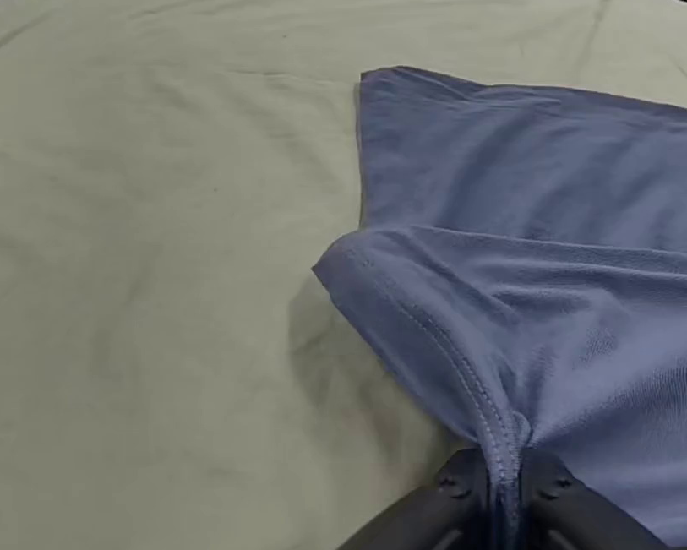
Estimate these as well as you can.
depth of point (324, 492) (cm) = 15
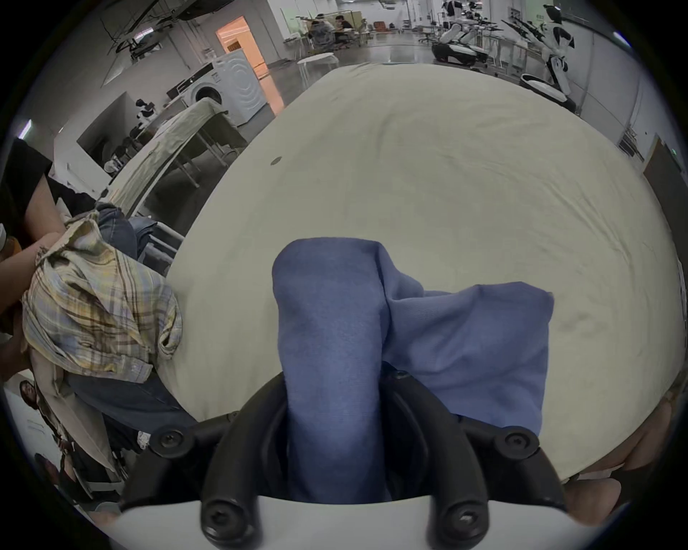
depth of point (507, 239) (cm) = 17
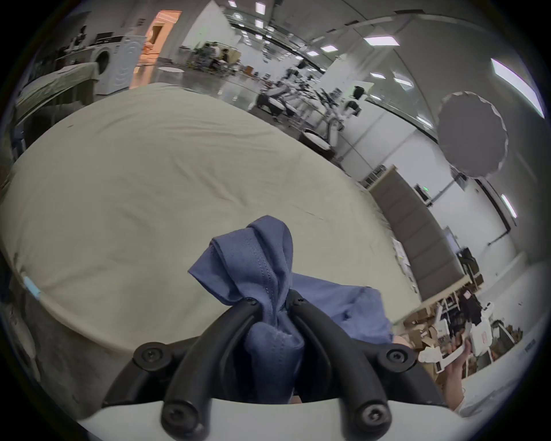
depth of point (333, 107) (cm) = 199
